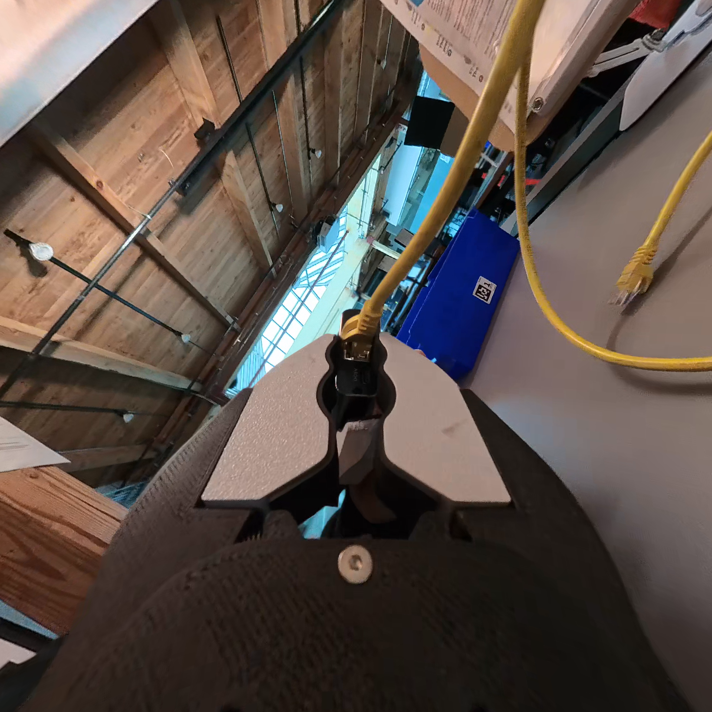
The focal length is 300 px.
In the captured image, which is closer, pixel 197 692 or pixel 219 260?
pixel 197 692

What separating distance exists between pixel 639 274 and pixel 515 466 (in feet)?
0.64

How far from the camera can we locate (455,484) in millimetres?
67

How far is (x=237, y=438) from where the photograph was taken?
0.254 feet

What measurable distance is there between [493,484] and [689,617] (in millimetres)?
103

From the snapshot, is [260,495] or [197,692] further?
[260,495]

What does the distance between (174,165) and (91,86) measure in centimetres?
85.4

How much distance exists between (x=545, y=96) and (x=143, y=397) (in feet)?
17.05

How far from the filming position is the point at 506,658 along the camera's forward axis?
1.60 inches

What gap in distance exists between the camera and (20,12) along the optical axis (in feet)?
4.18

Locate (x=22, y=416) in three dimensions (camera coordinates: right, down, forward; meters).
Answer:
(-3.139, 0.570, 2.808)

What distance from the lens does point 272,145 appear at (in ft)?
13.63

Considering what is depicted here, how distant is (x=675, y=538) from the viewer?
0.11 m

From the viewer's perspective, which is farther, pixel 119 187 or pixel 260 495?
pixel 119 187

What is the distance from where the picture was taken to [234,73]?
302.7 cm

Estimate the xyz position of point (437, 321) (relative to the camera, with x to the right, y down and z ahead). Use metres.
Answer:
(0.114, -0.048, 0.418)

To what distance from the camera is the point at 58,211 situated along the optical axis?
2.27 meters
